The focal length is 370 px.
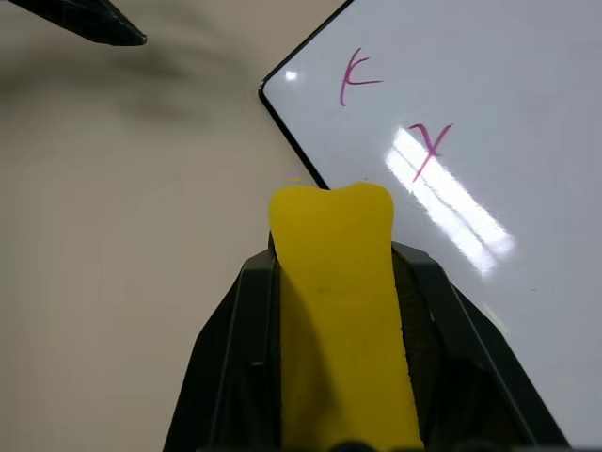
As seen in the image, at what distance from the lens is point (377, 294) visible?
0.08 m

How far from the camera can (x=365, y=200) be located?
0.10 m

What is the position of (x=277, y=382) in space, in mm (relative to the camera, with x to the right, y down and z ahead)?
(-3, 27, 63)

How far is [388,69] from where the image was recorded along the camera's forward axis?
0.20 metres

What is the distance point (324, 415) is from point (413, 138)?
0.507 ft

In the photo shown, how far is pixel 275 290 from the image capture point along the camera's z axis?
7.6 centimetres

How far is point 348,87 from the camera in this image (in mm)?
214

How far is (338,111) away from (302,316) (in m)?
0.16

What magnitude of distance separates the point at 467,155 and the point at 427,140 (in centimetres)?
2.1

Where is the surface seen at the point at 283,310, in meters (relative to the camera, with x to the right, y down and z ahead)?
(-0.003, 0.018, 0.081)

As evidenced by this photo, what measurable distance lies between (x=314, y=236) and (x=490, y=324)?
41mm

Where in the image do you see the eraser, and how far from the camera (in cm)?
[339,311], 8.0 cm

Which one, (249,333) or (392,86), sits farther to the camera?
(392,86)

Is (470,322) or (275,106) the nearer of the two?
(470,322)

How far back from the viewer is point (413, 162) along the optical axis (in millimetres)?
188

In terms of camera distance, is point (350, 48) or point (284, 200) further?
point (350, 48)

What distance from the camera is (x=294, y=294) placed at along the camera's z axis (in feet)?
0.27

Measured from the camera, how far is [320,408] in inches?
2.83
